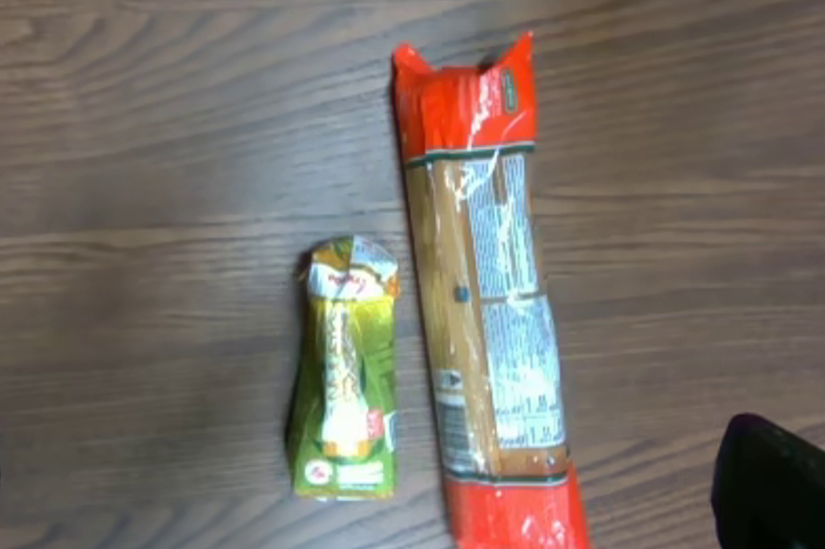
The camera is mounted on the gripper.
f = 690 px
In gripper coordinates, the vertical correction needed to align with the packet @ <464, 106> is 4.1 cm down.
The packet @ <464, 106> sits 37.1 cm from the camera.
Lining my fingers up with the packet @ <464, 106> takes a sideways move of 6.5 cm right.
